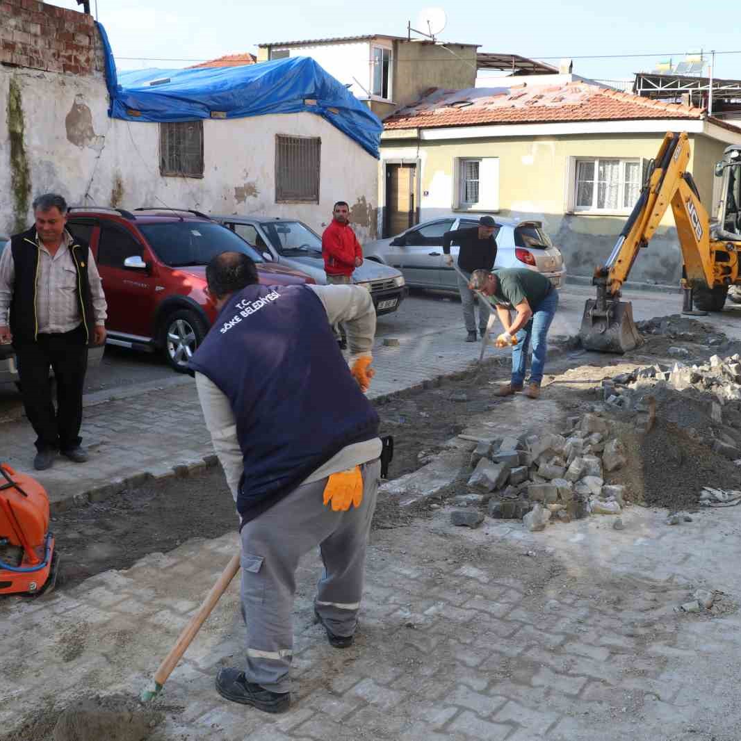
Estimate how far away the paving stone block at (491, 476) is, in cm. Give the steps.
Edges: (495, 462), (480, 493)
Real size ≈ 24.9 cm
Size in the image = √((495 − 480)² + (493 − 462)²) = 34 px
Focal length ≈ 870 px
Distance from the camera = focal length × real size / size in the image = 870 × 24.9 / 34 = 637.1 cm
